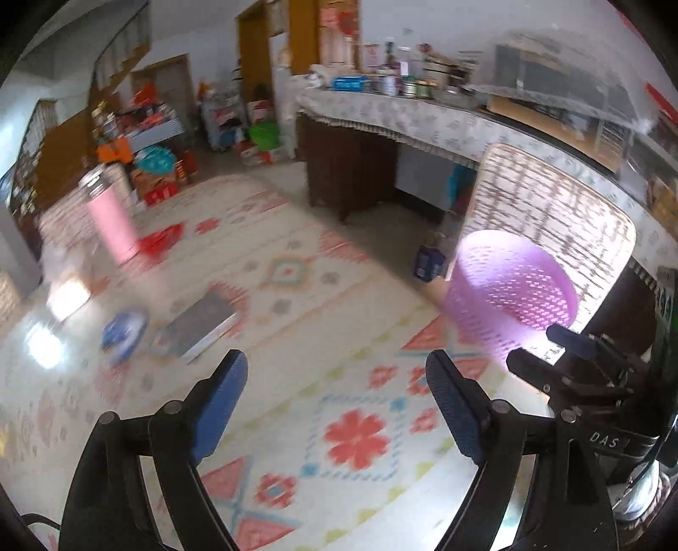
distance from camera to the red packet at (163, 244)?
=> 386 mm
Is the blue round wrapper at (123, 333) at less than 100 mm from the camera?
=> no
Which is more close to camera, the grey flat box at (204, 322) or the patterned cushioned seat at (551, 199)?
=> the grey flat box
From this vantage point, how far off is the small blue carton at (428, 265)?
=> 1239 mm
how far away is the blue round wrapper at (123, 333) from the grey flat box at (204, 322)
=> 119 mm
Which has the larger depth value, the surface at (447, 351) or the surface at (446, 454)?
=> the surface at (447, 351)
